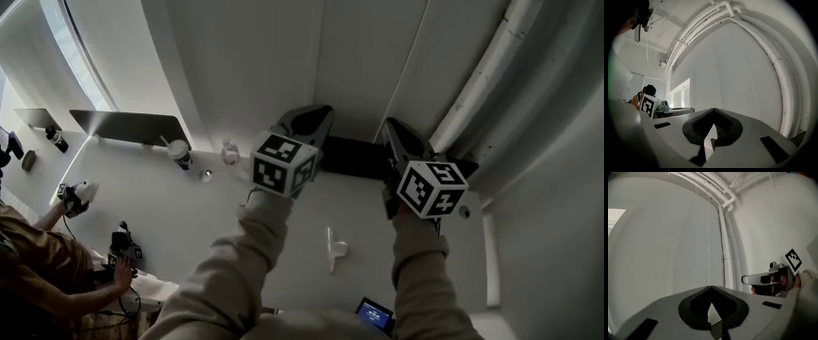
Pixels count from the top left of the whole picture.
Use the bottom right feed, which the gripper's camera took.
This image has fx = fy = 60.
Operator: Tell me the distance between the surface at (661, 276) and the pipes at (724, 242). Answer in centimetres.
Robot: Approximately 75.0 cm
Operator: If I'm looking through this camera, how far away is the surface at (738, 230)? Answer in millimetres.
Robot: Approximately 1283 mm
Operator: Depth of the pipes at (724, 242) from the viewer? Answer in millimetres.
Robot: Approximately 772 mm
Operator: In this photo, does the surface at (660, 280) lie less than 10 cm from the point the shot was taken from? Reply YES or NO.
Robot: NO
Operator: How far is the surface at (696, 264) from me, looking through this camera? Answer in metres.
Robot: Approximately 0.460 m
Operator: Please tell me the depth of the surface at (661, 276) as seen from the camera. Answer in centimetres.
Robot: Approximately 26.2 cm
